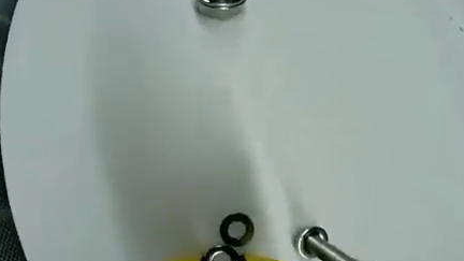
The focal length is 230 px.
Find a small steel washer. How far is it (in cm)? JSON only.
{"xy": [235, 218], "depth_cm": 12.4}
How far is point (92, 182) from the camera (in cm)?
12.6
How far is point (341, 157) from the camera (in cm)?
12.8
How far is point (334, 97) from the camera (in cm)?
13.1
